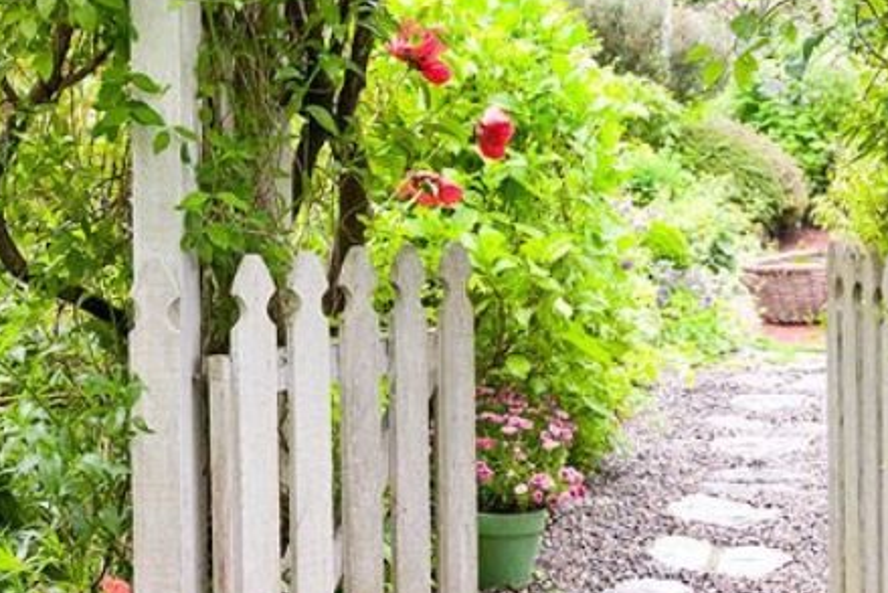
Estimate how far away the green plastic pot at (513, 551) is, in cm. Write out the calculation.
Opposite edges: (513, 512), (513, 592)
Physical span ≈ 19.9 cm
Span in the image = 592 - 512 = 80 px
Focal length ≈ 1790 px
Depth = focal length * physical span / span in the image = 1790 * 19.9 / 80 = 445.3 cm
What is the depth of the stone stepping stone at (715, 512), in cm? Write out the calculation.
Opposite edges: (669, 505), (775, 519)
Physical span ≈ 31.9 cm
Span in the image = sqrt((775 - 669)^2 + (519 - 505)^2) = 107 px
Depth = focal length * physical span / span in the image = 1790 * 31.9 / 107 = 533.7 cm
